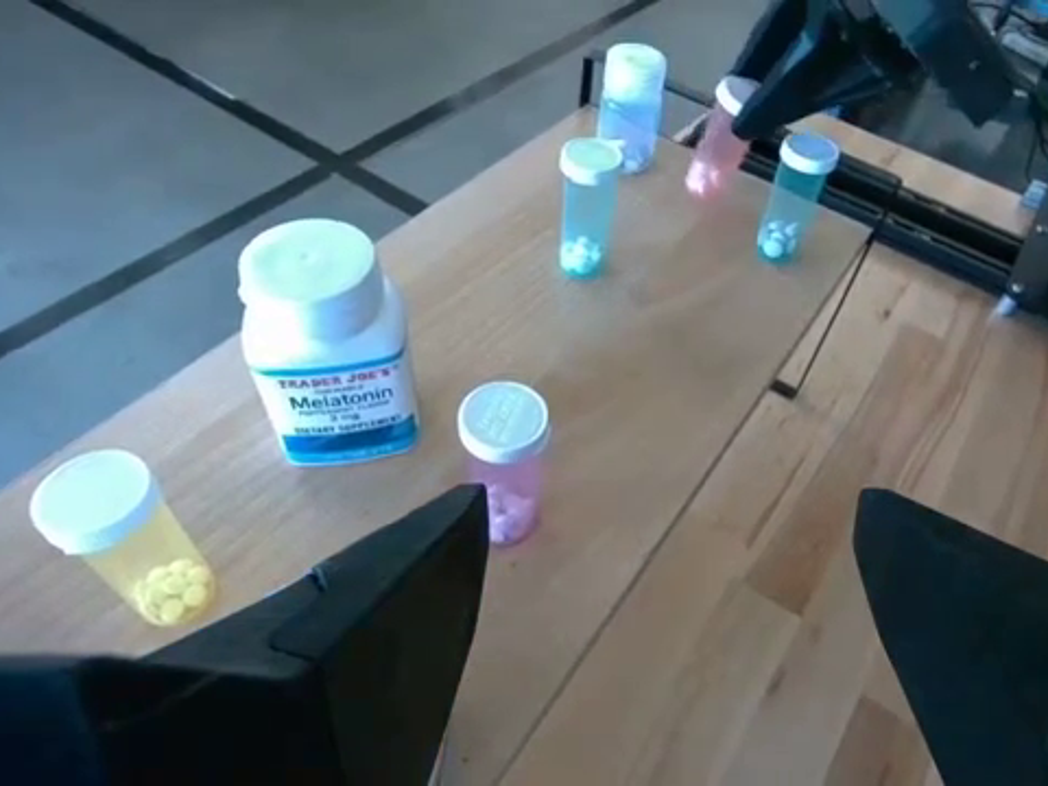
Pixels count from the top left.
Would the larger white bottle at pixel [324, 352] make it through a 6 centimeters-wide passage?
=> yes
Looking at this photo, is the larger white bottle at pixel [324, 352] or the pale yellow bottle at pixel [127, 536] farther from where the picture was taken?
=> The larger white bottle, I'd say.
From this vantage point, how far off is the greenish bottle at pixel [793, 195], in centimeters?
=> Close to 34.1 centimeters.
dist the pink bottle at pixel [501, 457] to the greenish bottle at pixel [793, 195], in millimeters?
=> The distance is about 214 millimeters.
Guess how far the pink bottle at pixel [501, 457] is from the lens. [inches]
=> 8.1 inches.
